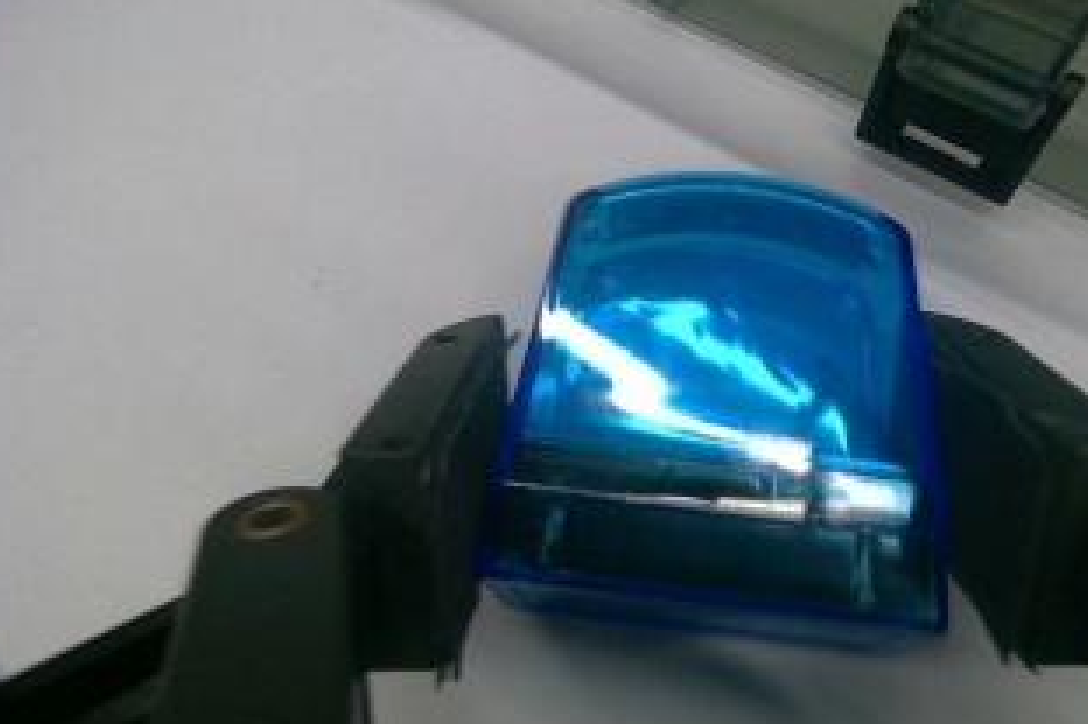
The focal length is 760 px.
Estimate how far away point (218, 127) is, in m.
0.14
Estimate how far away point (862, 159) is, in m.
0.13
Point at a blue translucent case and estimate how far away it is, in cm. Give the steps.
Position in the image: (715, 501)
Edge pixels: (523, 378), (933, 426)
Size in pixels = sqrt((933 - 523)^2 + (426 - 378)^2) = 413 px
Actual size: about 4.3 cm
Depth = focal length * actual size / size in pixels = 760 * 4.3 / 413 = 7.9 cm
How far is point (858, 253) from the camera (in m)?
0.09
